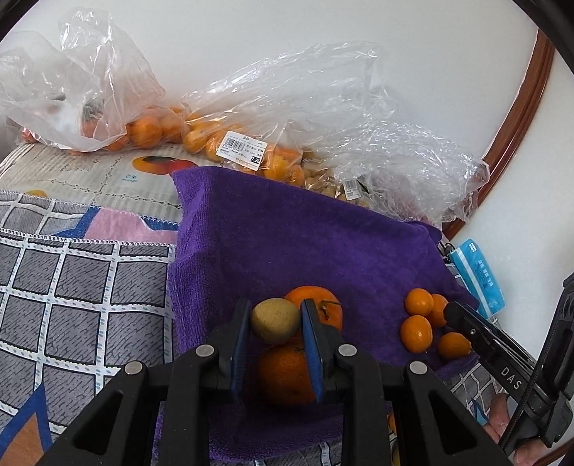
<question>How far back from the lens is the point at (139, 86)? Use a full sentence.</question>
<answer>The z-distance from the camera to the point at (139, 86) is 16.2 centimetres.</answer>
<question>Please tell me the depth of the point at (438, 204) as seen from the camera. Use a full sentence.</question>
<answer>In camera coordinates, the point at (438, 204) has a depth of 33.8 centimetres.</answer>
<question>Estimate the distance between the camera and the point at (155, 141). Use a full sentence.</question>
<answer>In this image, the depth of the point at (155, 141) is roughly 24.2 centimetres.</answer>
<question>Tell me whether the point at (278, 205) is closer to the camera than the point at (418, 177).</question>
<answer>yes</answer>
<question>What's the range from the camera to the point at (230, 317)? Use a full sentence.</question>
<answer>The point at (230, 317) has a depth from the camera of 12.8 centimetres.</answer>
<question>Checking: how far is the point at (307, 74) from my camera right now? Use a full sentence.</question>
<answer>The distance from the camera to the point at (307, 74) comes out to 25.6 centimetres.</answer>
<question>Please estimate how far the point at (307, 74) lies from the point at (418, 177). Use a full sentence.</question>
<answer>The point at (418, 177) lies at a distance from the point at (307, 74) of about 21.3 centimetres.</answer>
